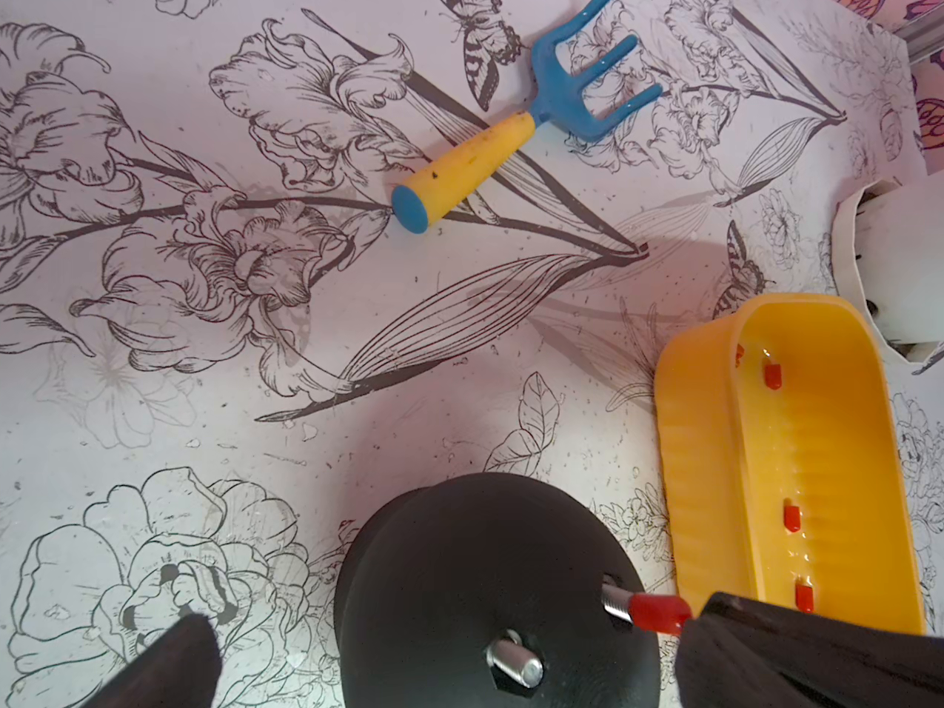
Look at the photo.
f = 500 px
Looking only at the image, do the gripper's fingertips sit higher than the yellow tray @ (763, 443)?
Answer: no
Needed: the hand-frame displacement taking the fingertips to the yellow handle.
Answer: left 0.6 cm; up 4.9 cm; forward 19.8 cm
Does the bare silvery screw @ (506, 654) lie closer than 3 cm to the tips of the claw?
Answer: no
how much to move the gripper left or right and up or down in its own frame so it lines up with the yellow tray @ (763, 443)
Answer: right 23.7 cm; down 13.2 cm
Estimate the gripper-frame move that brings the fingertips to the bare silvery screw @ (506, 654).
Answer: right 1.6 cm; down 4.1 cm; forward 2.7 cm
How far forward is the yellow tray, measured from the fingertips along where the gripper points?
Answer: 24.7 cm
